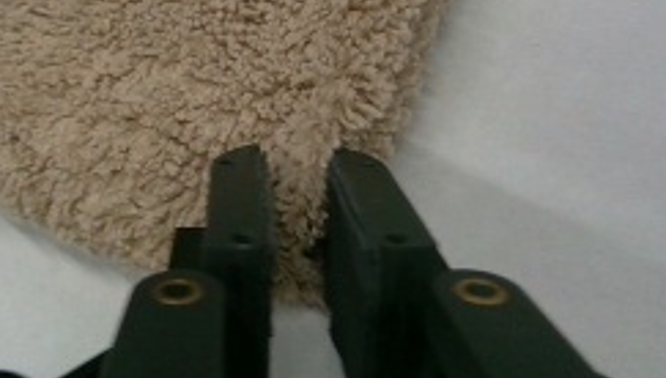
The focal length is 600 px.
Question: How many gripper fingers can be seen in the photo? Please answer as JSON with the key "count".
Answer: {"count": 2}

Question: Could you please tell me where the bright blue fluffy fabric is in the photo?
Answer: The fluffy fabric is actually tan rather than bright blue, and it is in the upper left part of the photo.

Question: Which has the larger depth value, the spot at pixel [417, 283] or the towel at [212, 36]?
Answer: The towel at [212, 36], it's more distant.

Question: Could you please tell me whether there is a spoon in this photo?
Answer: No, there is no spoon in view.

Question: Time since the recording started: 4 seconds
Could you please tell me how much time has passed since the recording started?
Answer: 4 seconds have passed since the recording started.

